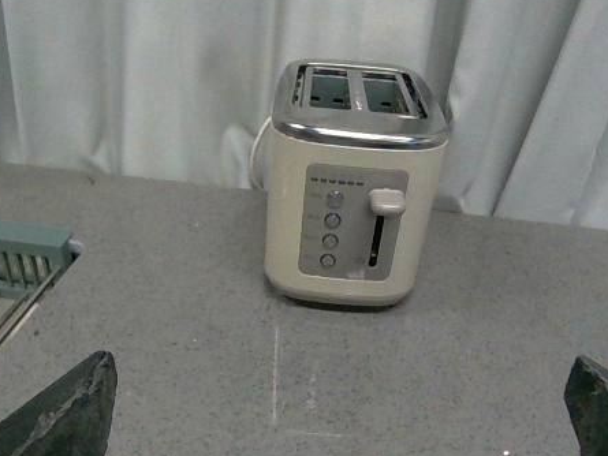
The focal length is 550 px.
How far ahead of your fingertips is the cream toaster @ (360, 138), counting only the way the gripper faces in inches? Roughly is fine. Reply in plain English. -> Still 14 inches.
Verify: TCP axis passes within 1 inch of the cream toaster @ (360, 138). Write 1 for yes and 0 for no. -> 0
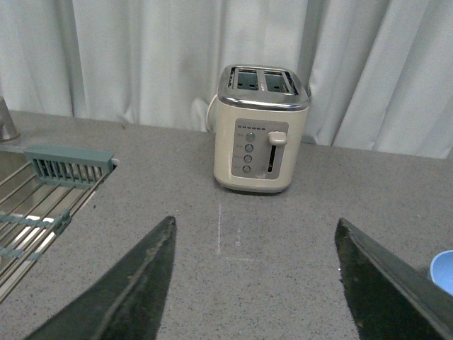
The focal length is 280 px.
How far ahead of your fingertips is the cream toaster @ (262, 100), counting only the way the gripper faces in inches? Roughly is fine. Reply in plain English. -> Still 14 inches.
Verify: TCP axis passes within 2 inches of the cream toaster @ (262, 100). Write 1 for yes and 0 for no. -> 0
